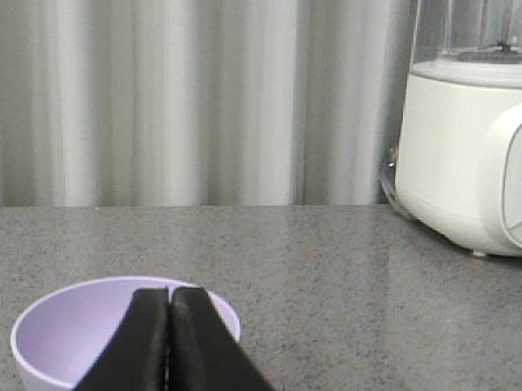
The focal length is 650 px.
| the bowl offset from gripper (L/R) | Left by 6.8 centimeters. |
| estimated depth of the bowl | 41.5 centimeters. |
